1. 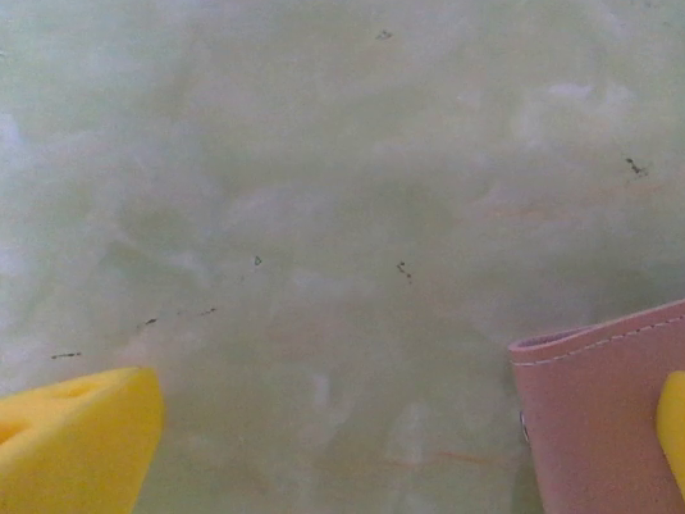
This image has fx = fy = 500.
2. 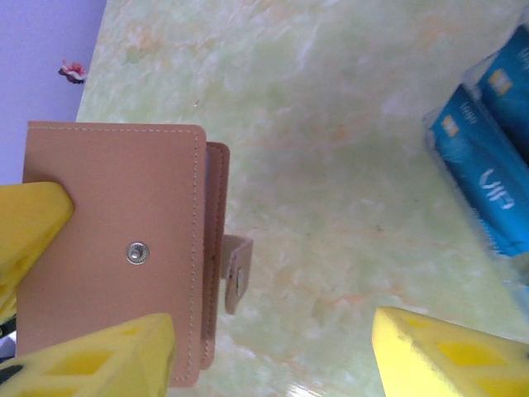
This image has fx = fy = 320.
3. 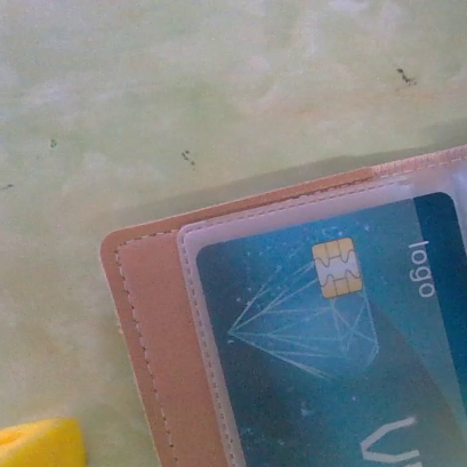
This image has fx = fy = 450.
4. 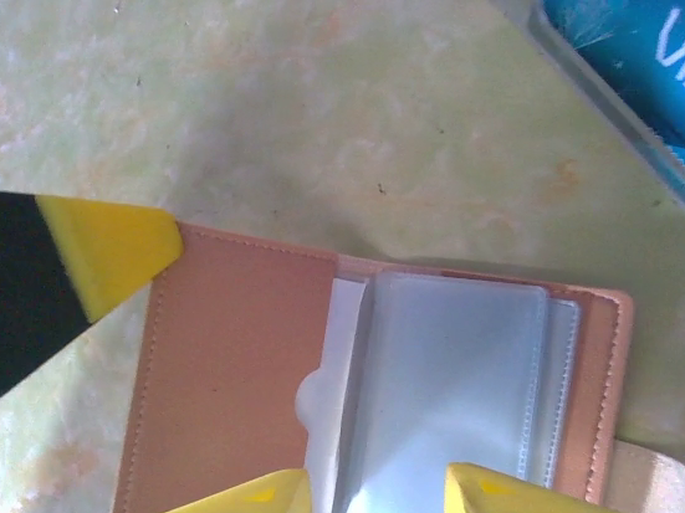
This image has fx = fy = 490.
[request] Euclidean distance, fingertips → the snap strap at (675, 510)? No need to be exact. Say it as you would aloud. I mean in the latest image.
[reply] nine centimetres
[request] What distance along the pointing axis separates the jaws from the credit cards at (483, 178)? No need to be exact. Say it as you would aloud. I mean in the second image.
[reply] nine centimetres
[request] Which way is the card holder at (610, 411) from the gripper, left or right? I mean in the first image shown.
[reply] right
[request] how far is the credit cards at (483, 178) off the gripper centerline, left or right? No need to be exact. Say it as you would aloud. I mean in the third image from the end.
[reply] eleven centimetres right
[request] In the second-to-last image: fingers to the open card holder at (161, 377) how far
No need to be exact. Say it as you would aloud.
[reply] three centimetres
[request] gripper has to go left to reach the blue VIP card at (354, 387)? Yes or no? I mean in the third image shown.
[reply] no
